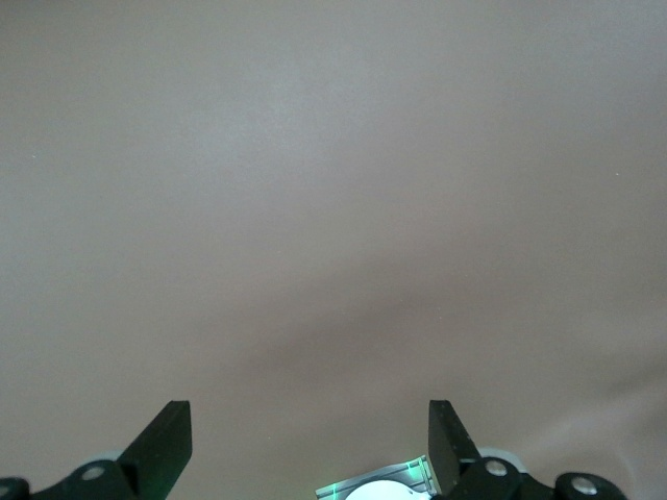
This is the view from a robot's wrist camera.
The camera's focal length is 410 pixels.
Question: Tell me how far into the scene the spot at (64, 266) sits, measured from the camera. Answer in cm.
Answer: 57.5 centimeters.

Question: I'd like the distance from the camera to the spot at (500, 433). Answer in cm.
Answer: 68.1 centimeters.

Question: Guess how far the spot at (391, 282) is from the lens. Answer in cm.
Answer: 61.6 centimeters.

Question: Work out how far the spot at (349, 194) is from the camera's viewpoint. Answer in cm.
Answer: 58.6 centimeters.

Question: Please tell me the depth of the spot at (356, 346) as seen from the camera. Answer in cm.
Answer: 63.1 centimeters.

Question: Work out how far the spot at (296, 253) is from the camera's viewpoint. Answer in cm.
Answer: 59.6 centimeters.

Question: Along the viewing direction, how far away is the spot at (356, 439)? Answer in cm.
Answer: 66.3 centimeters.

